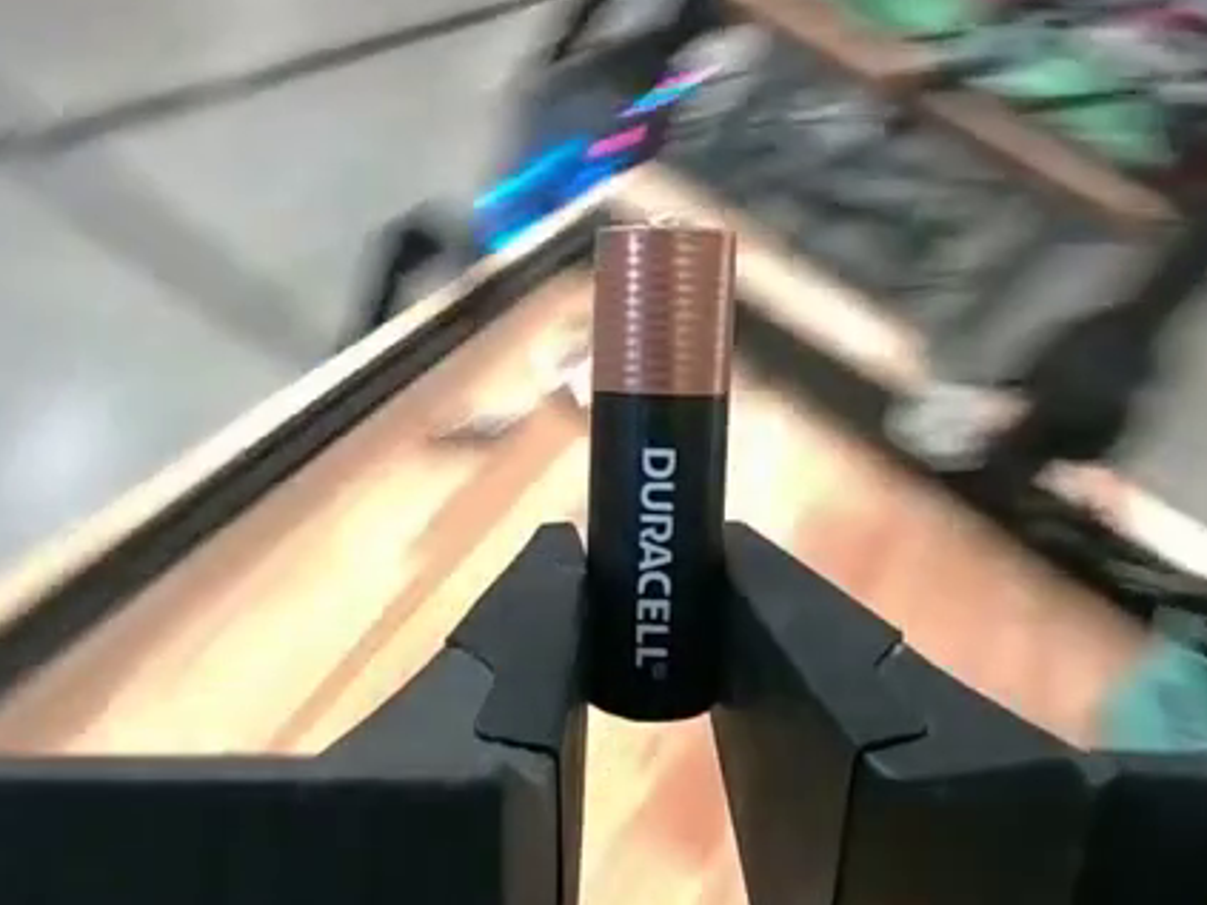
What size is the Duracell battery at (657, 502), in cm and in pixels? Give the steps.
True span: about 4.8 cm
Edges: (651, 721), (665, 224)
Span in pixels = sqrt((665 - 651)^2 + (721 - 224)^2) = 497 px
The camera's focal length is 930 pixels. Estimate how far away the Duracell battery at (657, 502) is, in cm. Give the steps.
Depth = focal length * true span / span in pixels = 930 * 4.8 / 497 = 9.0 cm
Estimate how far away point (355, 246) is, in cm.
207.8
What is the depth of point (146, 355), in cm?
162.9
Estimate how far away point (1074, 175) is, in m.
1.476
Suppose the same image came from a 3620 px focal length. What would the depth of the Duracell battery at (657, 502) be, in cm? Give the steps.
Depth = focal length * true span / span in pixels = 3620 * 4.8 / 497 = 35.0 cm
